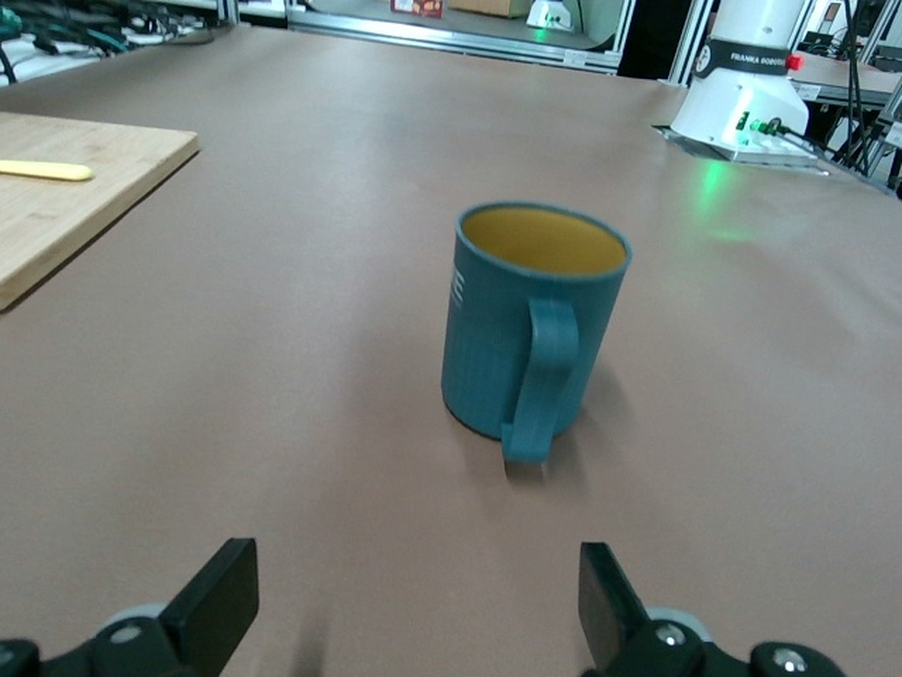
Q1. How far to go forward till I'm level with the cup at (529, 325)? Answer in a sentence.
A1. The approach depth from the fingertips to the cup at (529, 325) is about 0.069 m.

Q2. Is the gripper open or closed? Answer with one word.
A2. Open

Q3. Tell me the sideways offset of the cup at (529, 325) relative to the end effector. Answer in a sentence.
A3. Lining my fingers up with the cup at (529, 325) takes a sideways move of 0.041 m to the right.

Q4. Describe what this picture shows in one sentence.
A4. A blue mug with a yellow inside stands on a brownish table in front of a gripper's two black fingers, with a wooden board to the left and the white base of a robot arm in the back.

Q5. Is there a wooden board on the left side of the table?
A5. Yes, there is.

